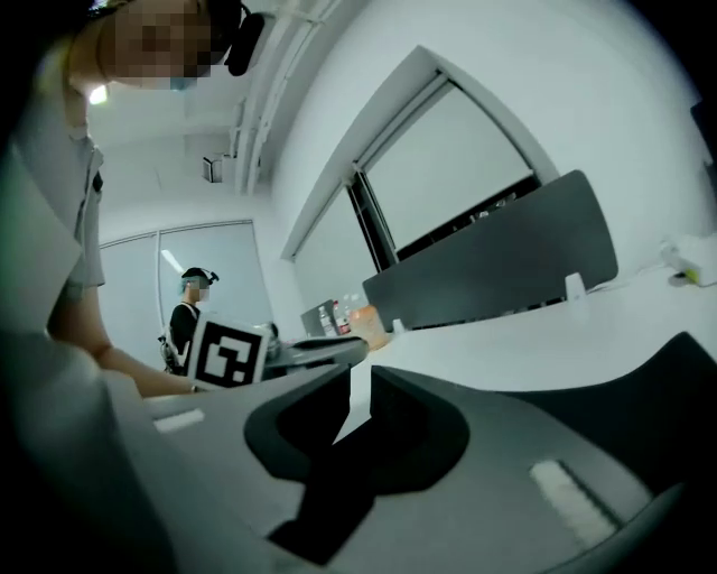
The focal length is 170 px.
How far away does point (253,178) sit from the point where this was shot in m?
approx. 1.68 m
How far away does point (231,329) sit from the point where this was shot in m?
approx. 0.12 m
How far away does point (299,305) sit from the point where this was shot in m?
approx. 1.91 m
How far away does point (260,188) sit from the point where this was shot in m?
approx. 1.97 m
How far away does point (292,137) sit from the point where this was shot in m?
approx. 1.25 m
